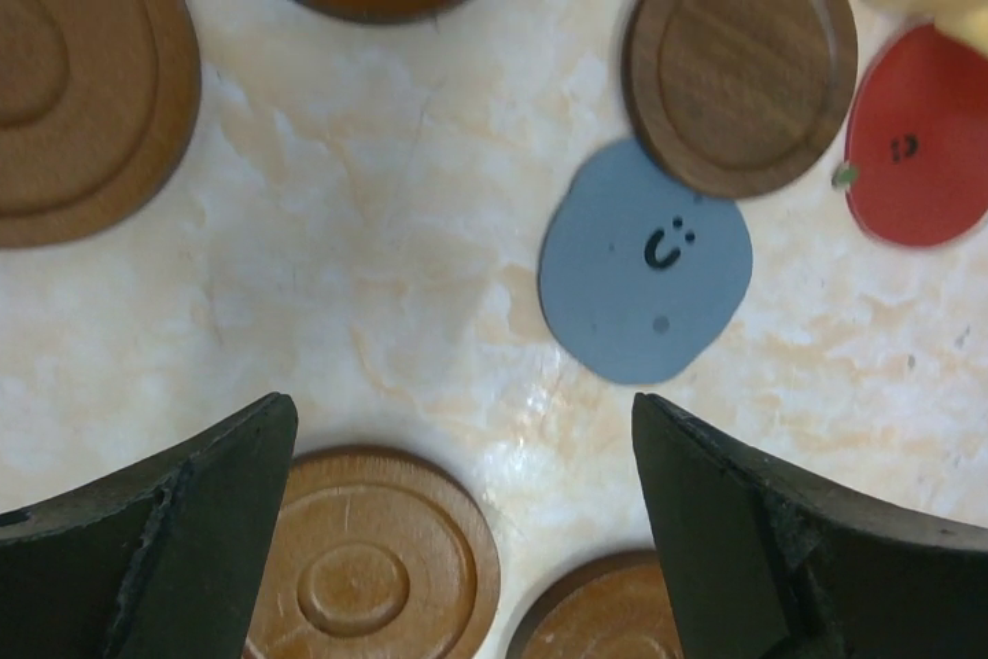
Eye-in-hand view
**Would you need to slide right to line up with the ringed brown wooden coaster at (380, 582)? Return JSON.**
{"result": false}

